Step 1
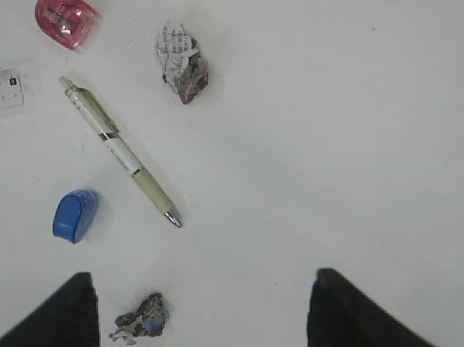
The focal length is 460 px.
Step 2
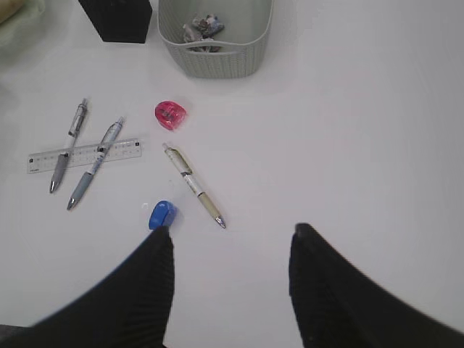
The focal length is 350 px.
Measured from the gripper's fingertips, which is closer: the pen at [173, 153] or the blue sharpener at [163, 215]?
blue sharpener
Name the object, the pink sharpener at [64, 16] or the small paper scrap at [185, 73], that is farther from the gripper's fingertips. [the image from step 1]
pink sharpener
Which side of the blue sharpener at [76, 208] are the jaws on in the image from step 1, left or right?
right
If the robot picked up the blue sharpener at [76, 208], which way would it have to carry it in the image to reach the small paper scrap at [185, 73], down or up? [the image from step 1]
up
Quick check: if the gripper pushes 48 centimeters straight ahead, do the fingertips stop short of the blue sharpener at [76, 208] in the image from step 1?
no
